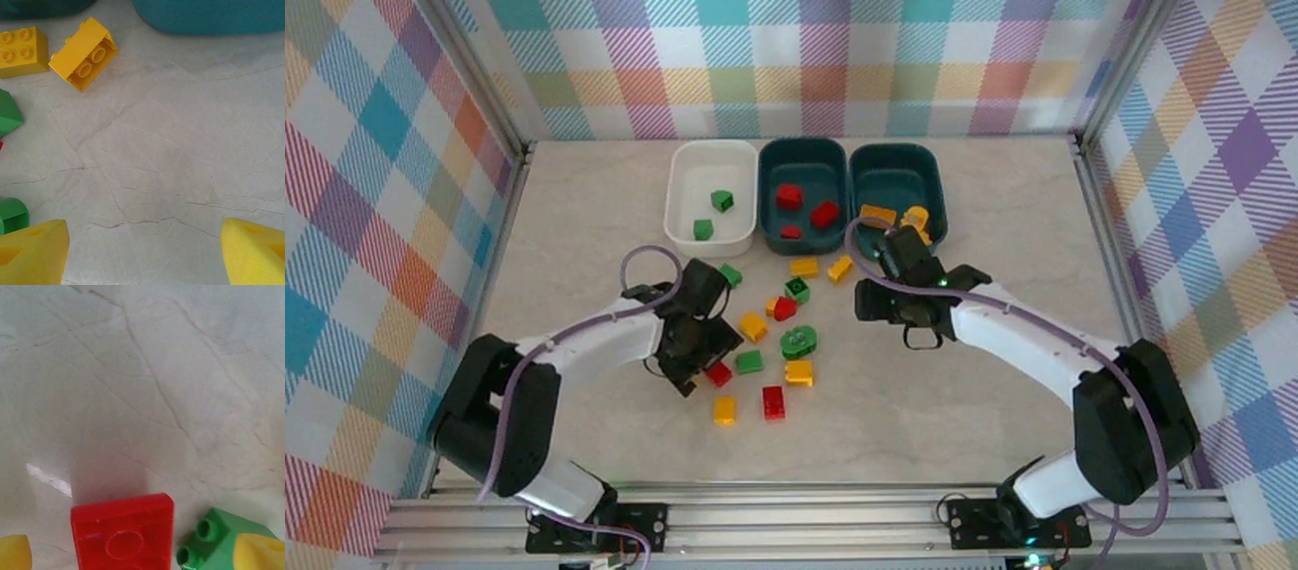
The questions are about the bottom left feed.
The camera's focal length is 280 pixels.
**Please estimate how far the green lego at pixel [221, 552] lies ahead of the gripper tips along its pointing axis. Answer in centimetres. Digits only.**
1.4

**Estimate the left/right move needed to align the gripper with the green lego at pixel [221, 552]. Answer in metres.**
0.037 to the right

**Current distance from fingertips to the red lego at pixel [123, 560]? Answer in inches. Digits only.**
0.2

